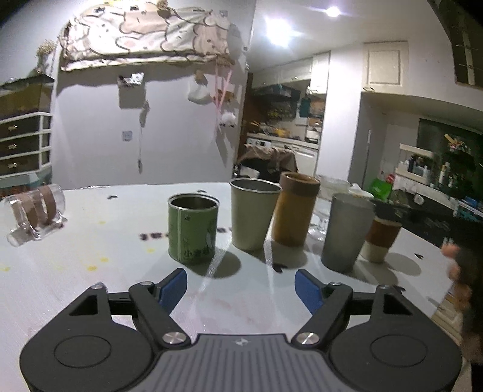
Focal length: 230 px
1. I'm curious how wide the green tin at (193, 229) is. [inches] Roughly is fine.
About 3 in.
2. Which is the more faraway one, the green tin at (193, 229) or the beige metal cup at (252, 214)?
Looks like the beige metal cup.
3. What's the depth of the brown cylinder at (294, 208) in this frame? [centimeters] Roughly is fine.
Looks like 38 cm.
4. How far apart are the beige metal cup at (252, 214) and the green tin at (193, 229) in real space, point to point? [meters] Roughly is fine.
Approximately 0.10 m.
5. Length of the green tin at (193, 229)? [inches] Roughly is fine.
That's around 4 in.
